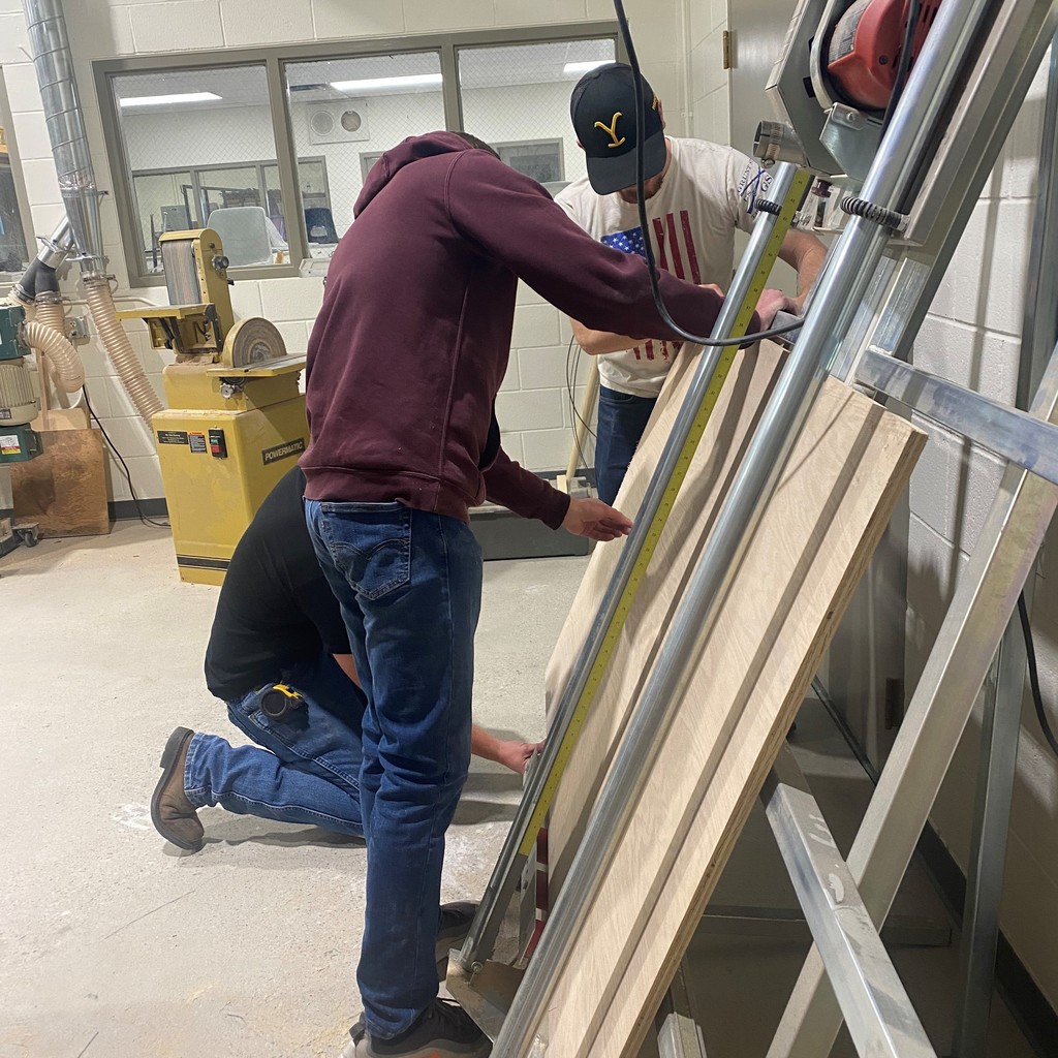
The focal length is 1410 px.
Prompt: If I drew a straight line from the black baseball cap at column 616, row 127 to the yellow measuring ruler at column 666, row 508, how long would it be in m? Reply in plain English.
Response: Roughly 0.77 meters in a straight line.

Prompt: Give the depth of the man wearing black cap at column 676, row 234 relative to the camera. Report lengths in m. Reply in plain English.
Response: I'd estimate 3.26 meters.

Prompt: depth of the spot at column 456, row 614
Report lengths in m. Reply in plain English.
Response: Somewhere near 2.52 meters.

Prompt: Measured from the camera, is the spot at column 837, row 432 farther than the black baseball cap at column 616, row 127? (yes/no)
Response: no

